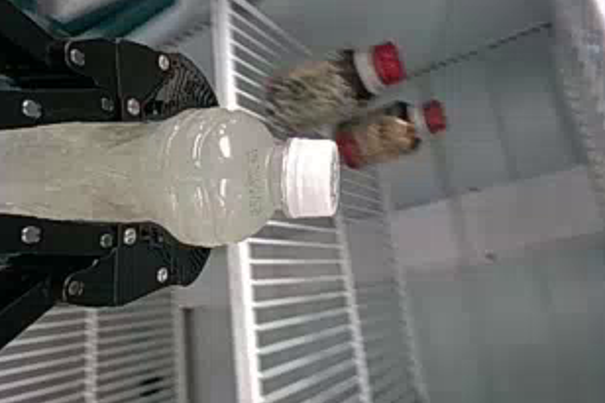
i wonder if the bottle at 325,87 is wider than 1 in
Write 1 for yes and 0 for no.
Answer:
1
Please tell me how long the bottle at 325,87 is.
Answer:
13.0 cm
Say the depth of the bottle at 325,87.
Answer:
38.0 cm
